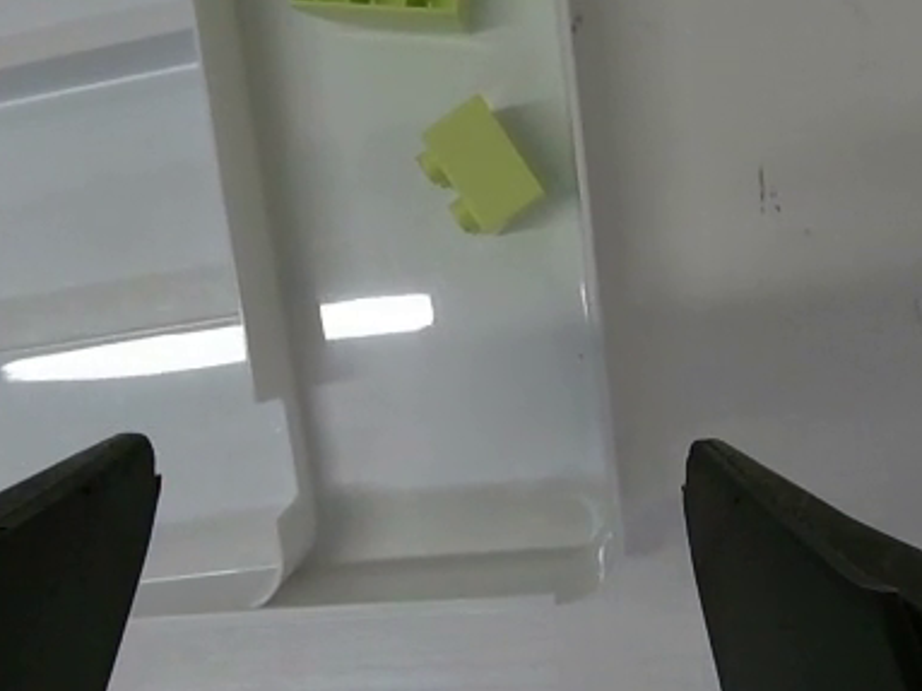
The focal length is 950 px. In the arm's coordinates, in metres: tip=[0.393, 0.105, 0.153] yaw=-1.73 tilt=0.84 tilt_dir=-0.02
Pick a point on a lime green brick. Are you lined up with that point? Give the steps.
Lime green brick: at (470, 157)
Going straight down, the gripper lands at: (505, 384)
Offset right in the image ≈ -0.006 m
Offset up in the image ≈ 0.062 m
Image right, in the arm's axes = (cos(yaw), sin(yaw)) = (cos(-1.73), sin(-1.73)) = (-0.159, -0.987)
Image up, in the arm's axes = (-sin(yaw), cos(yaw)) = (0.987, -0.159)
Move = offset right * image right + offset up * image up = -0.006 * (-0.159, -0.987) + 0.062 * (0.987, -0.159) = (0.062, -0.004) m
New position = tip + move = (0.393, 0.105) + (0.062, -0.004) = (0.455, 0.101) m
Distance to move = sqrt(0.062^2 + (-0.004)^2) = 0.062 m
Lined up (within 0.02 m)? 0.062 >= 0.02, so no
